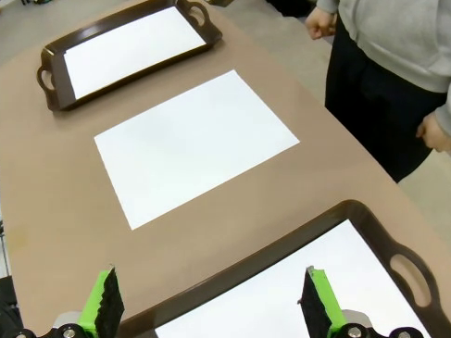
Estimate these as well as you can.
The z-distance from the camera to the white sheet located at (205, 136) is 54.8 centimetres.
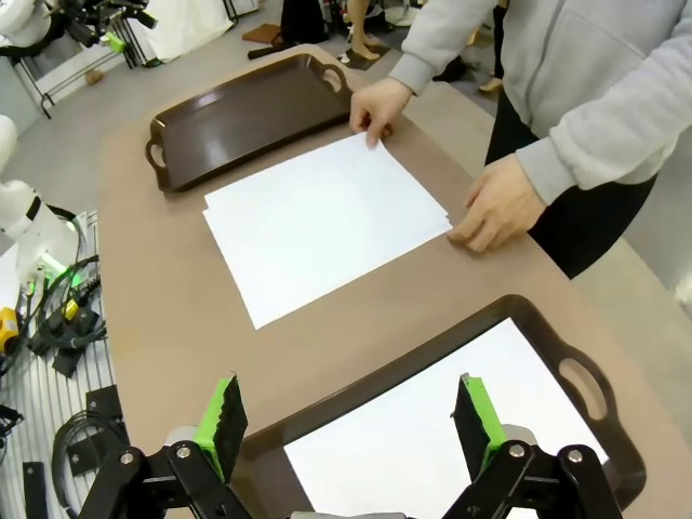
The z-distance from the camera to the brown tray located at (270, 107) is 71.9 centimetres.
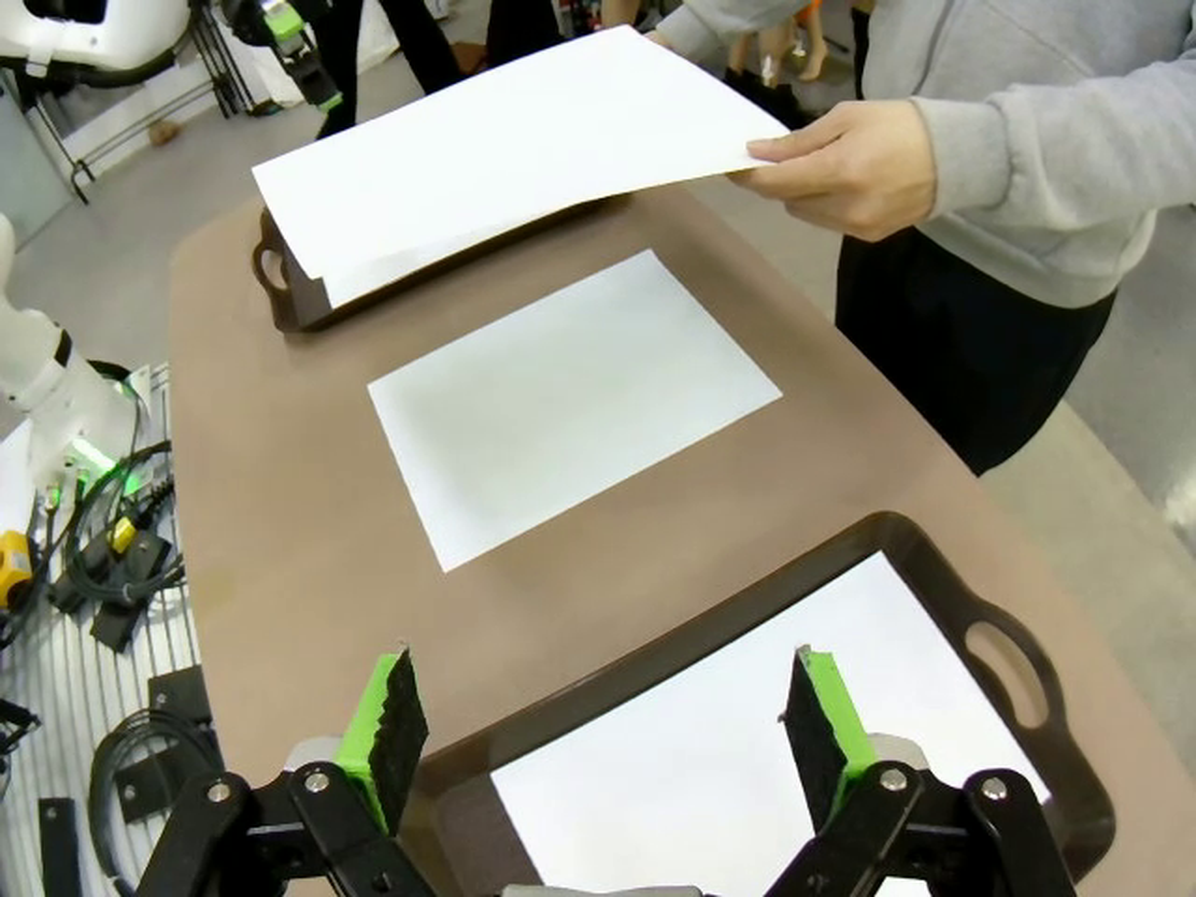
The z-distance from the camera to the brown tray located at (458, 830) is 37.2 centimetres.
